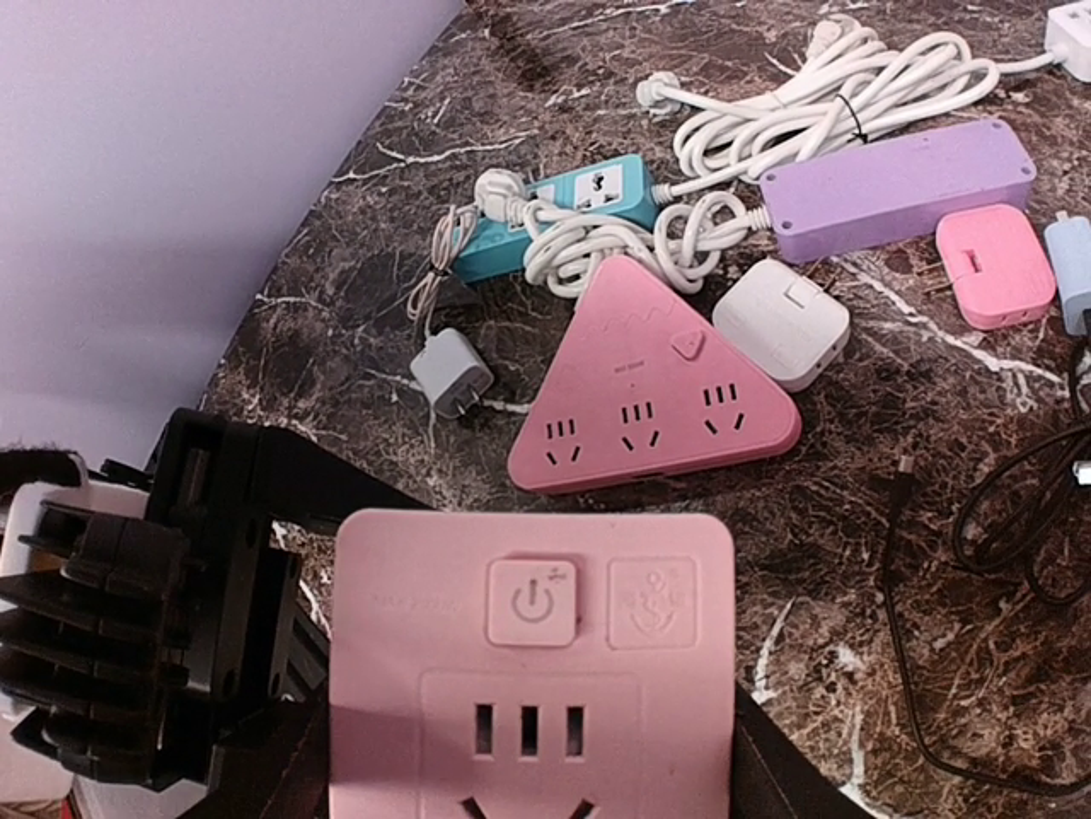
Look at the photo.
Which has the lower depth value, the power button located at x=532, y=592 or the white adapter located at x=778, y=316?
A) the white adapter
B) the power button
B
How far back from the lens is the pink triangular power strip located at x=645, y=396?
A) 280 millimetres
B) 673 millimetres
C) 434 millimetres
A
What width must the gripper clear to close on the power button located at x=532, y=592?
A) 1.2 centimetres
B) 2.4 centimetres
A
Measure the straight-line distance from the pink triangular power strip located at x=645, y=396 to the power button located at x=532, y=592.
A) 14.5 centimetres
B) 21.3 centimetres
B
